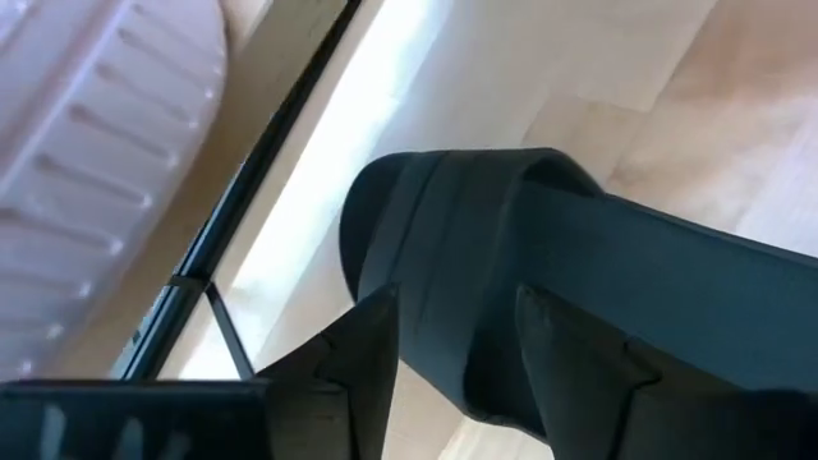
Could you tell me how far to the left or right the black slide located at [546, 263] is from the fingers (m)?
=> Right by 0.040 m
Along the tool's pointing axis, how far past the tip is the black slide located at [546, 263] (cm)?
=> Approx. 4.6 cm
